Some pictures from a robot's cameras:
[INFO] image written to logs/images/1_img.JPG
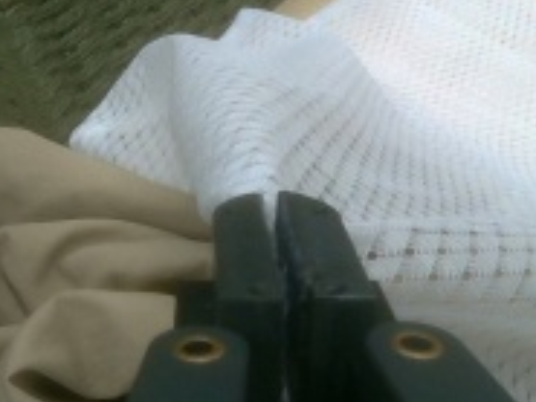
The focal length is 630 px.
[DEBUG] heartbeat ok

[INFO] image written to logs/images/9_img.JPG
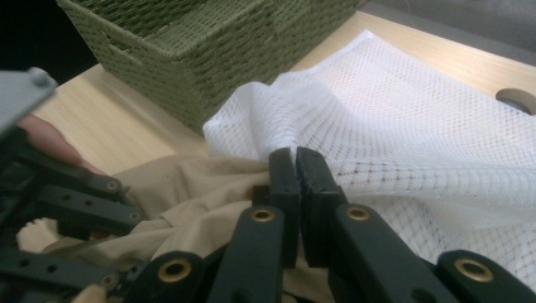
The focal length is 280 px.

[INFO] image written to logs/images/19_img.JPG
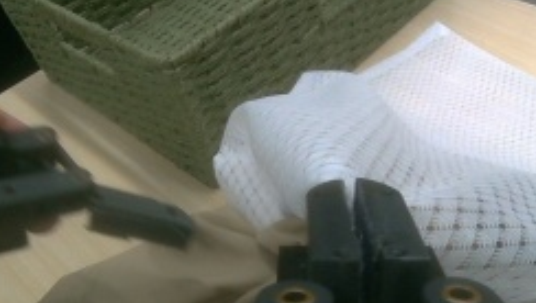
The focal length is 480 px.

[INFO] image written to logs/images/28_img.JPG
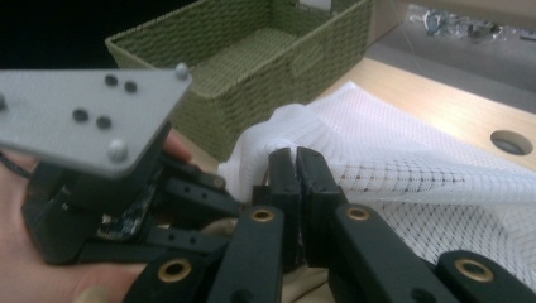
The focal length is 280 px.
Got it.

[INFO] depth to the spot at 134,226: 3.7 inches
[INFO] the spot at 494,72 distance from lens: 61.9 inches
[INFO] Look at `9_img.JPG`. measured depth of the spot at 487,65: 15.3 inches
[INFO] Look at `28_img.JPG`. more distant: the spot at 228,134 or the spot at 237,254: the spot at 228,134
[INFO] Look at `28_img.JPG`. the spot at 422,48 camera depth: 70.0 inches
